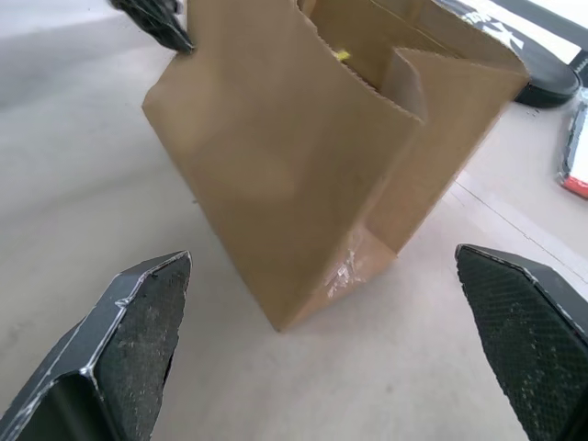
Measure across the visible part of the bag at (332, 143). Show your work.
Real span ≈ 18.2 cm
Edges: (193, 41), (427, 214)
Span in the image = √((427 − 193)² + (214 − 41)²) = 291 px
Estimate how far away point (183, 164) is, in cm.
25.2
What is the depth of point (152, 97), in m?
0.272
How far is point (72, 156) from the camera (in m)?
0.250
